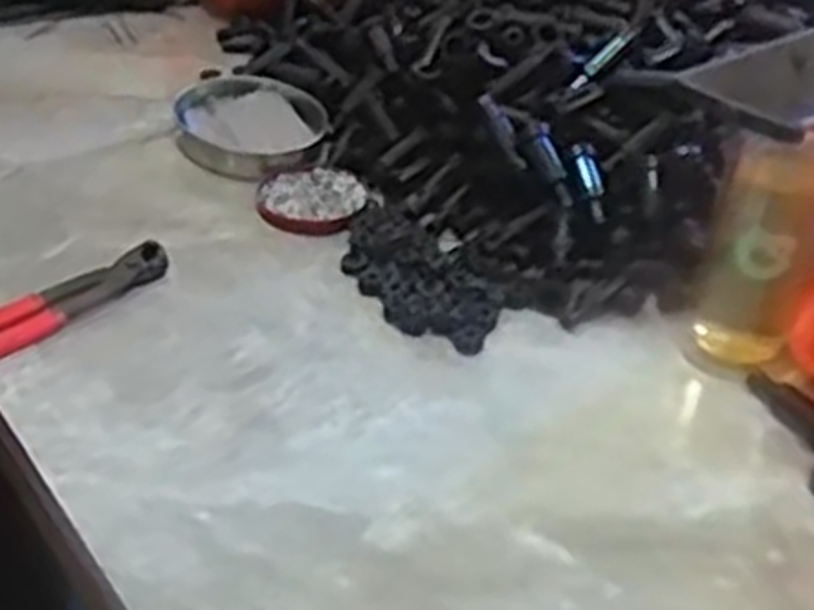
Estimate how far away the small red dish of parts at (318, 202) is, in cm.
91.2
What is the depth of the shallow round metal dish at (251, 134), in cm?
99.8
